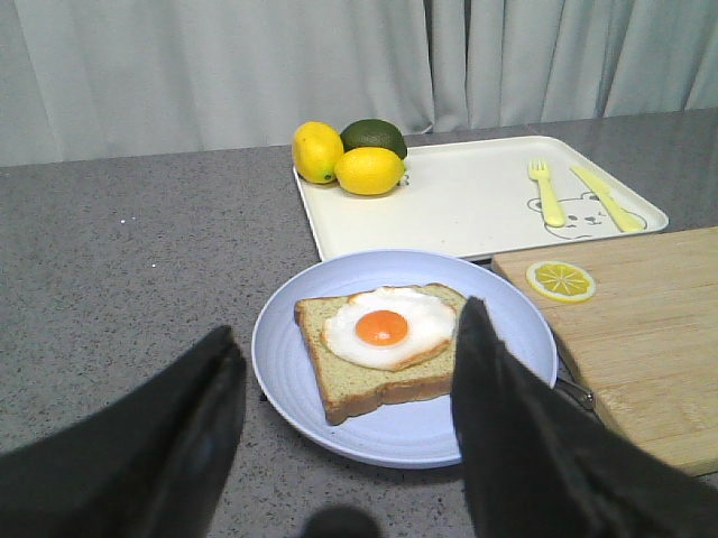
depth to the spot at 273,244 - 57.2 cm
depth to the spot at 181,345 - 44.7 cm
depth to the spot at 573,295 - 48.1 cm
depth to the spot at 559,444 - 7.7 cm
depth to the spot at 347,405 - 37.4 cm
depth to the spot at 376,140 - 65.9 cm
